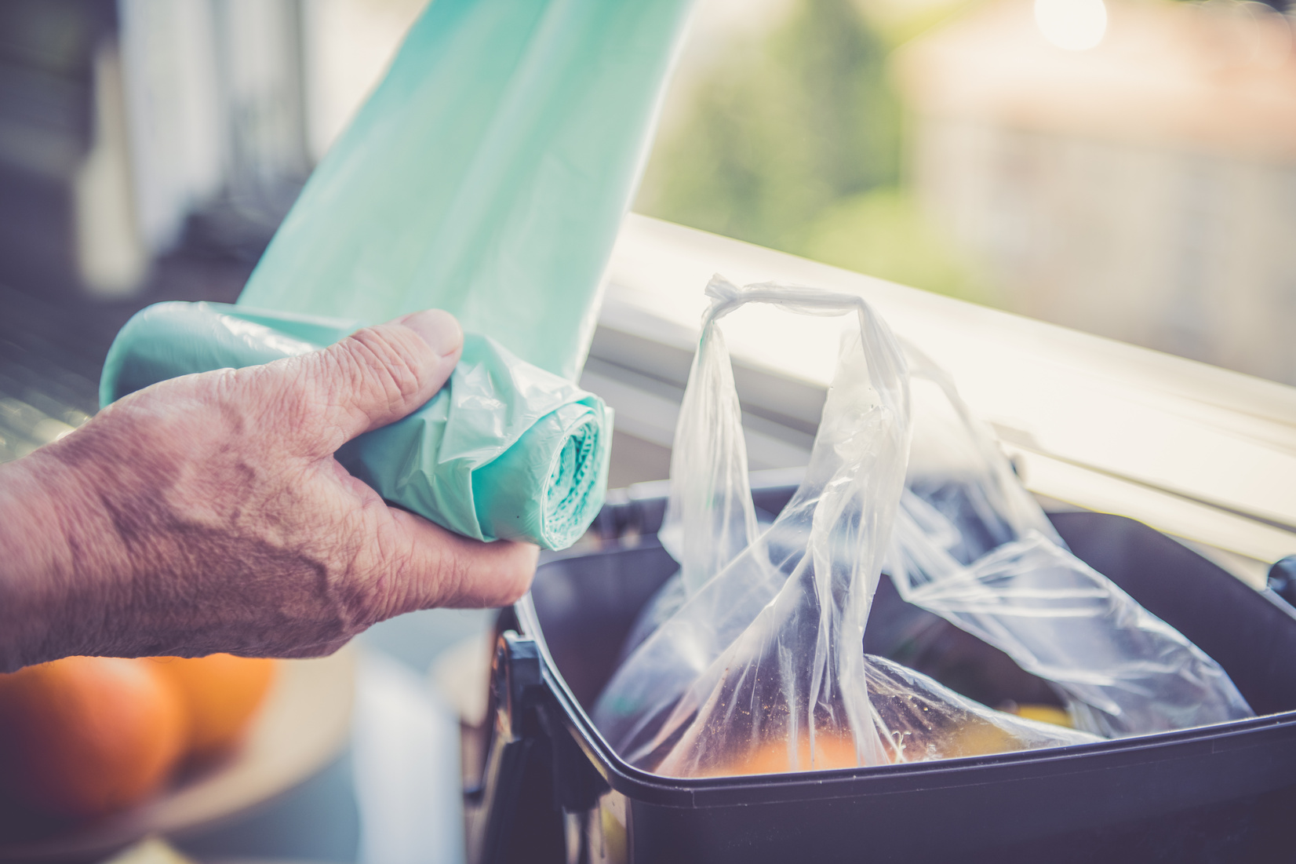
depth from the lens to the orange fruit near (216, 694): 631 millimetres
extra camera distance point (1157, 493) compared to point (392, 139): 169 millimetres
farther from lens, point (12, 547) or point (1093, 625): point (1093, 625)
